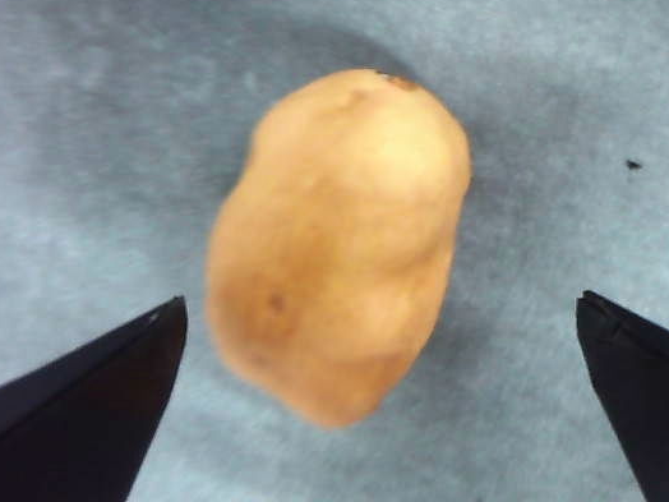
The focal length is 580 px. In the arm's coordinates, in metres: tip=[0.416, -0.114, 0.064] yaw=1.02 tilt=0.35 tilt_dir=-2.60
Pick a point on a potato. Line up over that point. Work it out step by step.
Potato: pixel (341, 243)
Spot straight below the gripper: (386, 309)
Error right in the image ~ -0.009 m
Error up in the image ~ 0.017 m
Image right, in the arm's axes = (cos(yaw), sin(yaw)) = (cos(1.02), sin(1.02)) = (0.523, 0.852)
Image up, in the arm's axes = (-sin(yaw), cos(yaw)) = (-0.852, 0.523)
Move = error right * image right + error up * image up = -0.009 * (0.523, 0.852) + 0.017 * (-0.852, 0.523) = (-0.019, 0.001) m
Target = tip + move = (0.416, -0.114) + (-0.019, 0.001) = (0.397, -0.113) m
Distance to move = sqrt((-0.019)**2 + 0.001**2) = 0.019 m
Lined up before the move (within 0.02 m)? 0.019 < 0.02, so yes
